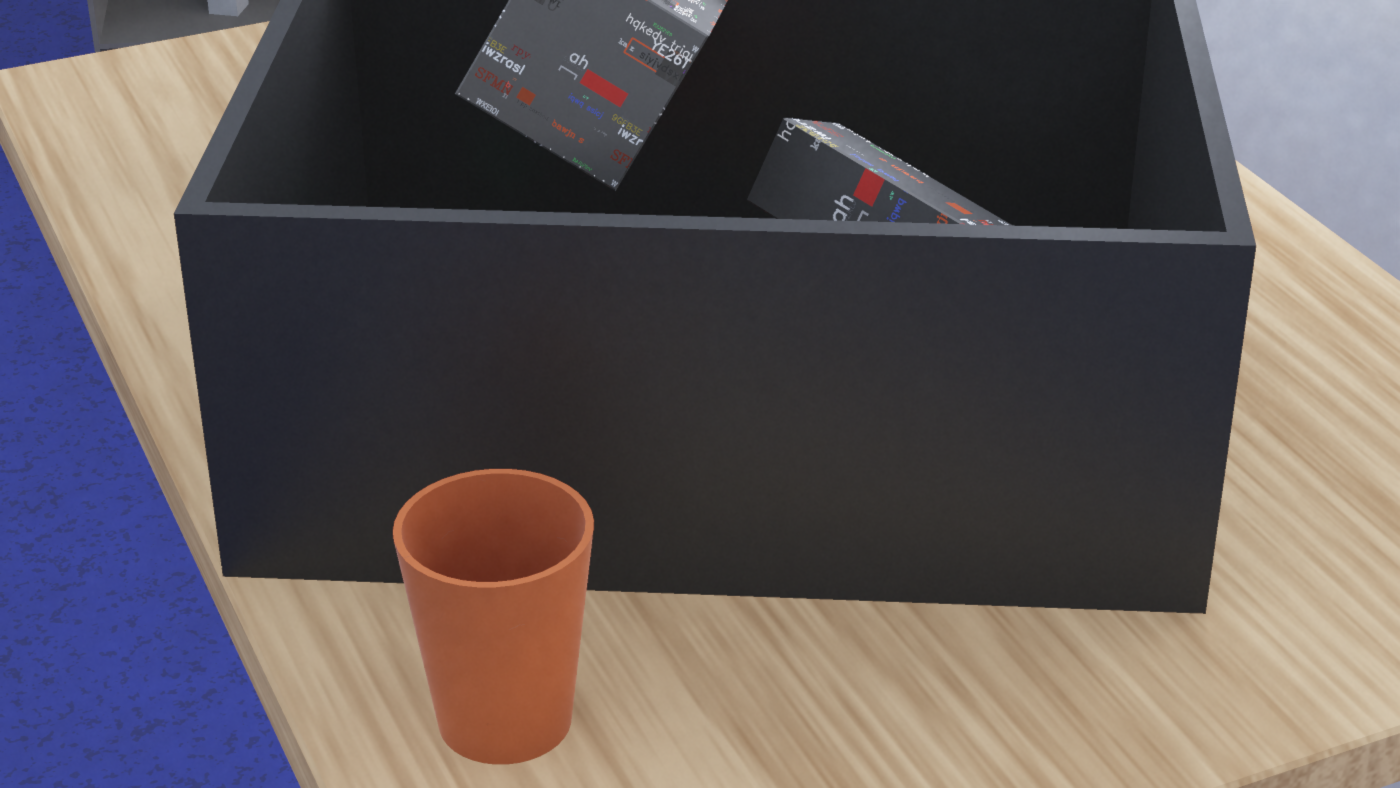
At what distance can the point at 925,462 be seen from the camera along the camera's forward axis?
3.166 feet

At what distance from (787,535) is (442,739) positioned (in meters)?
0.16

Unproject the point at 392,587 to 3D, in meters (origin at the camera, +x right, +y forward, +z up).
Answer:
(-0.125, 1.012, -0.079)

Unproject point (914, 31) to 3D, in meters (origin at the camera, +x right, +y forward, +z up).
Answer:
(0.102, 1.181, 0.173)

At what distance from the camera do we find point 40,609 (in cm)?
238.4

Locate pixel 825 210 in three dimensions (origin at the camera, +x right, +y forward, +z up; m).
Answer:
(0.052, 1.035, 0.077)

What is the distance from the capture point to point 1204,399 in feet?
3.09

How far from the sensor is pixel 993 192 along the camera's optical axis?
1226mm

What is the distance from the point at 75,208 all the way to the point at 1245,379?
0.60m

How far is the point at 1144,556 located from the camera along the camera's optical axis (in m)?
0.98

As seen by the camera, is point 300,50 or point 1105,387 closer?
point 1105,387

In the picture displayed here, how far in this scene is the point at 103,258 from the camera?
4.059 feet

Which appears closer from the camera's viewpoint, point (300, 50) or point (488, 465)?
point (488, 465)

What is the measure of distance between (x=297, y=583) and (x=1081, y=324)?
0.34 metres

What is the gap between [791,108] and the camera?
3.962 ft

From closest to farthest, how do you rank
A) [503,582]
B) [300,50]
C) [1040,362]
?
1. [503,582]
2. [1040,362]
3. [300,50]

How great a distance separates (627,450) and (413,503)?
10.2 cm

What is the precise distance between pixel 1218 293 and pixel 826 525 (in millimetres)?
181

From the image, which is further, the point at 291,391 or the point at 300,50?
the point at 300,50

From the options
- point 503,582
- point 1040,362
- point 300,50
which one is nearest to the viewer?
point 503,582

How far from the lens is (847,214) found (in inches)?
40.52

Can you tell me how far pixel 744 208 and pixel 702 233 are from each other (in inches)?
12.86

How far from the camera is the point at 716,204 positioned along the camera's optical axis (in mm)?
1239
